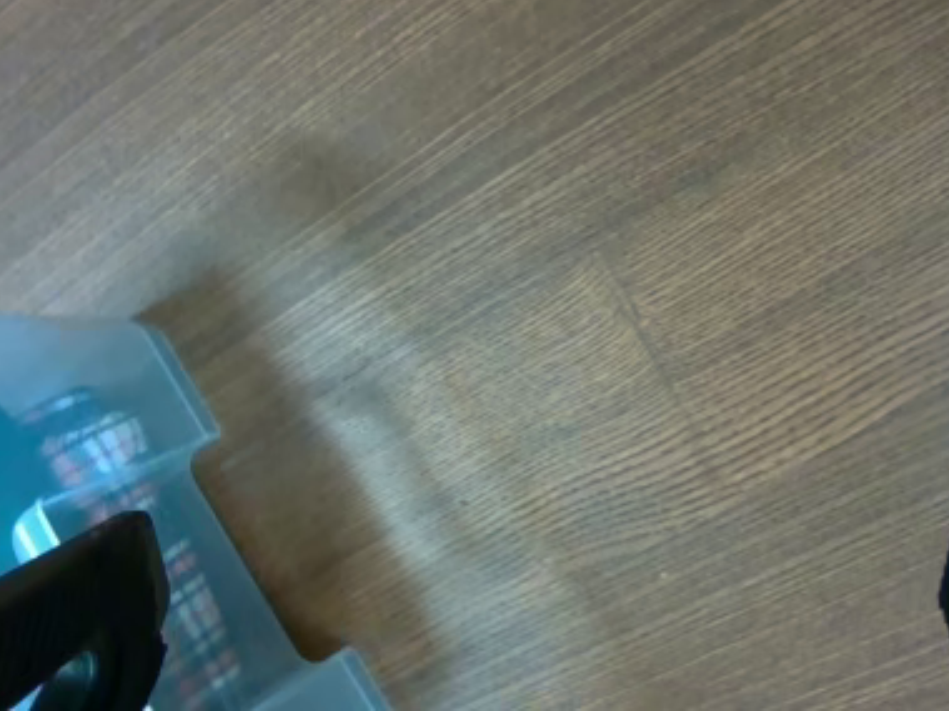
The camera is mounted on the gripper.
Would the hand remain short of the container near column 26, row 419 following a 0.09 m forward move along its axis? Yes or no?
yes
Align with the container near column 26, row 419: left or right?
left
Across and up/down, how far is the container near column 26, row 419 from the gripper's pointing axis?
left by 0.196 m / down by 0.100 m
